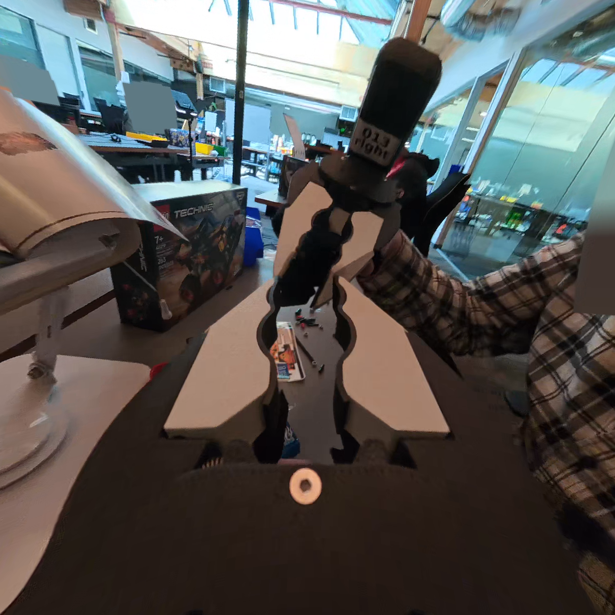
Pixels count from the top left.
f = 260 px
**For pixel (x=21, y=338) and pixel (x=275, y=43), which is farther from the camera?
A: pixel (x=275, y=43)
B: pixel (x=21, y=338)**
A

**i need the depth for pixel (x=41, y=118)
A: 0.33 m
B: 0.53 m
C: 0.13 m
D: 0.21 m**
D

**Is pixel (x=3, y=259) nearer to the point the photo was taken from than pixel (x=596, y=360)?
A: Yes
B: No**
A

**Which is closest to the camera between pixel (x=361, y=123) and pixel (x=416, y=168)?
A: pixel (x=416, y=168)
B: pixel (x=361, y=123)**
B

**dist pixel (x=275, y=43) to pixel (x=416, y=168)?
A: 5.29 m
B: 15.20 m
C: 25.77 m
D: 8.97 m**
A

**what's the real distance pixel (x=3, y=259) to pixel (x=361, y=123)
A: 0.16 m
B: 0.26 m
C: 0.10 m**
B

